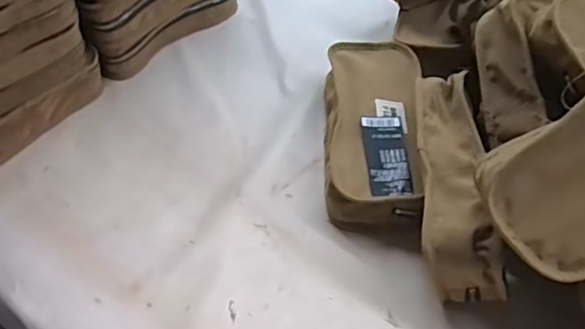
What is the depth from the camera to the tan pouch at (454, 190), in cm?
45.1
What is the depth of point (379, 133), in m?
0.491
